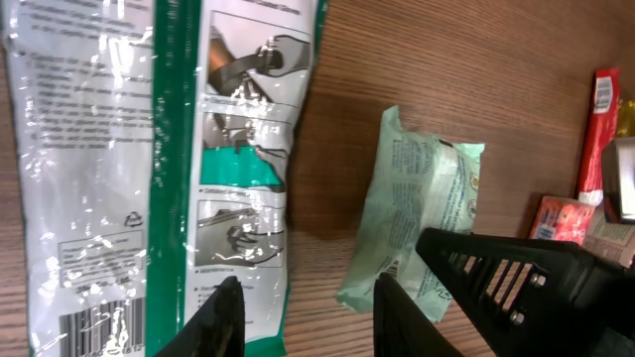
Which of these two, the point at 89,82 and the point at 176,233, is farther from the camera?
the point at 176,233

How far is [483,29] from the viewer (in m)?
0.234

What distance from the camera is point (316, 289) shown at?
9.22 inches

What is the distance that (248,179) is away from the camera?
0.174 metres

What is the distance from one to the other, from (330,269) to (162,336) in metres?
0.114

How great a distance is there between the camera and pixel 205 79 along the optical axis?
0.515 feet

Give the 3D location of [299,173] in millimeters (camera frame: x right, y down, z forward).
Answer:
(-13, -4, 203)

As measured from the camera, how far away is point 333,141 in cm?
20.8

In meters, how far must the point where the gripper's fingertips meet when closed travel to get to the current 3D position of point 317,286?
0.146

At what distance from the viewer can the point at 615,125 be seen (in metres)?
0.317

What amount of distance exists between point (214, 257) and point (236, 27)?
12.2 centimetres

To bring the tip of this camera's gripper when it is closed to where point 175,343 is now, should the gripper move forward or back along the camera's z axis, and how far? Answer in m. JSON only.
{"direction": "back", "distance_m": 0.038}

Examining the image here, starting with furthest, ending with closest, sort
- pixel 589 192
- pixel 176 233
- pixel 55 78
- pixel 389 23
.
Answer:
pixel 589 192 > pixel 389 23 > pixel 176 233 > pixel 55 78

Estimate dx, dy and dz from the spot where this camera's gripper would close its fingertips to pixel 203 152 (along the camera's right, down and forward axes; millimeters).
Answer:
(-59, -48, 71)

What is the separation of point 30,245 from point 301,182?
135 millimetres

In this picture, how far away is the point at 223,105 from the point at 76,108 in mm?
61

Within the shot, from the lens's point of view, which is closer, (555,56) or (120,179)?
(120,179)

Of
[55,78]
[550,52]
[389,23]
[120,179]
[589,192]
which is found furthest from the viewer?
[589,192]

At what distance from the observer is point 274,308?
0.204 metres

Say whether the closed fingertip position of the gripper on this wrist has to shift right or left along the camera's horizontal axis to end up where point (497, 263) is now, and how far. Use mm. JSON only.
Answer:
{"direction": "right", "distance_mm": 95}

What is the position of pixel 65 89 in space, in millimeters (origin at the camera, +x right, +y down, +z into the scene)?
(-104, -37, 131)

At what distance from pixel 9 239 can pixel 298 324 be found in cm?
17.5

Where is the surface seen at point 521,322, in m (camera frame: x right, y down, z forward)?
(0.097, 0.069, 0.153)

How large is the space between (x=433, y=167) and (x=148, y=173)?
0.493 feet

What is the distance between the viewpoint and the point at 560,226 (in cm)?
30.5

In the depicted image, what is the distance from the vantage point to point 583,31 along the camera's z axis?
0.919 ft

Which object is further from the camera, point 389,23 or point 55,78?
point 389,23
